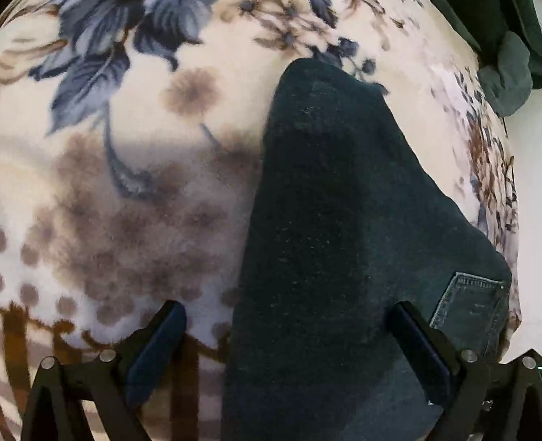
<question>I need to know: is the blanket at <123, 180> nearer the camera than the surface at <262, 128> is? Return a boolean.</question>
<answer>true</answer>
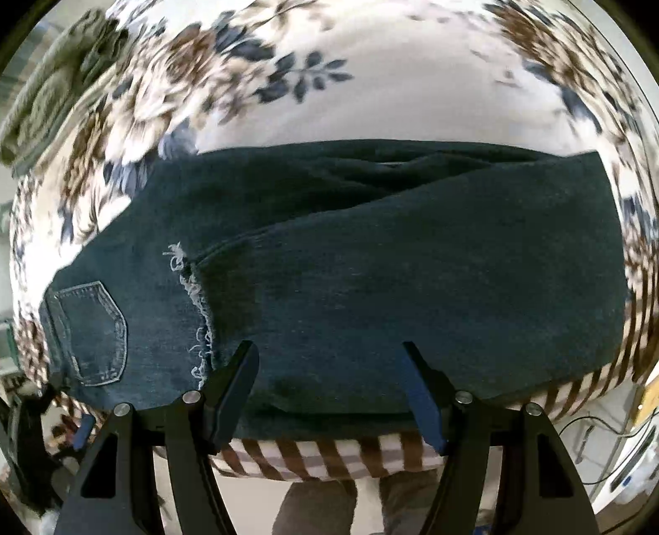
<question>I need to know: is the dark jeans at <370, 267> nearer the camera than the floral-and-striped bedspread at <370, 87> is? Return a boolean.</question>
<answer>true</answer>
